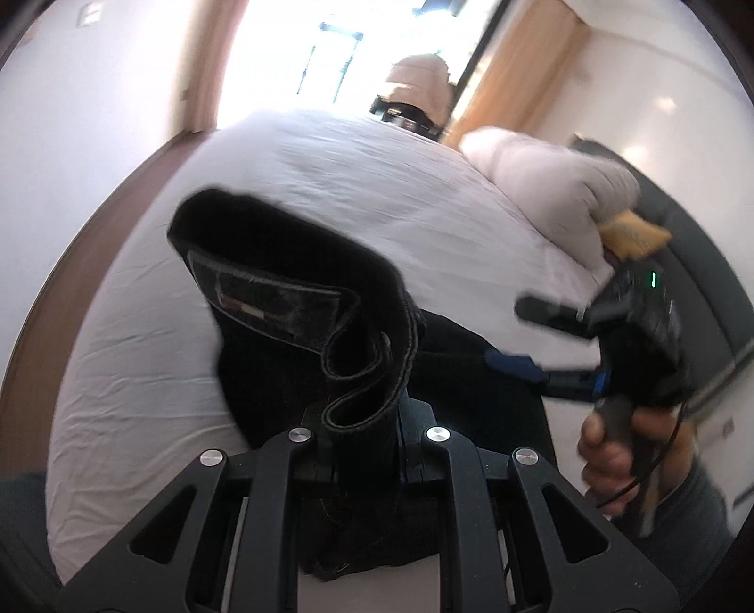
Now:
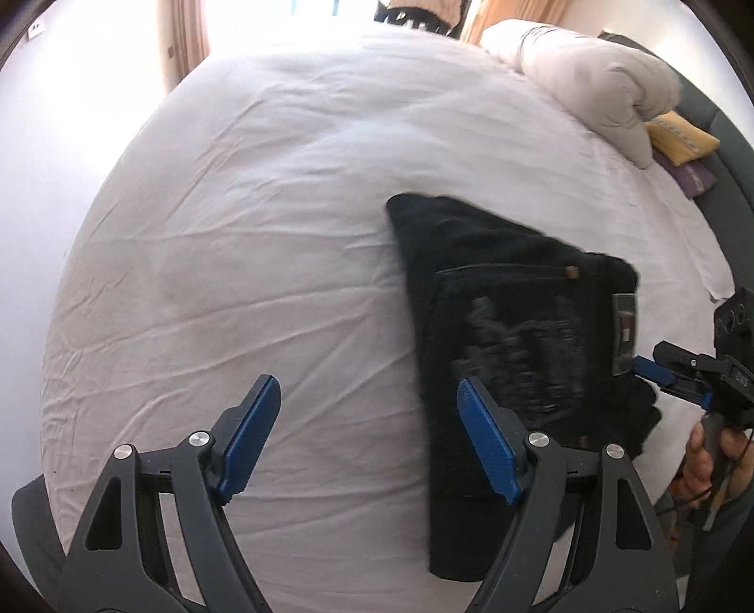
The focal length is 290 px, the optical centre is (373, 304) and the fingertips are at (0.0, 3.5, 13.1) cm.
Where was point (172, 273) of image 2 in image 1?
[214, 336]
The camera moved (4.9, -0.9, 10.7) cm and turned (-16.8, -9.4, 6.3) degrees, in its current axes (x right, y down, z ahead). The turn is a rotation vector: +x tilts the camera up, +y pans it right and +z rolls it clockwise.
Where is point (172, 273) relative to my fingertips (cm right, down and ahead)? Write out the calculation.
In image 1: (214, 336)
Lens distortion: too large to triangulate
Estimated depth ~ 20.3 cm
Right of the camera ~ -17.2 cm
Down from the camera ~ -2.7 cm
From the fingertips = (right, down, depth) - fingertips = (-17.2, -2.7, 20.3) - (0.0, 3.5, 13.1) = (-17.2, -6.2, 7.2) cm
Would the fingertips close on that exact spot? no
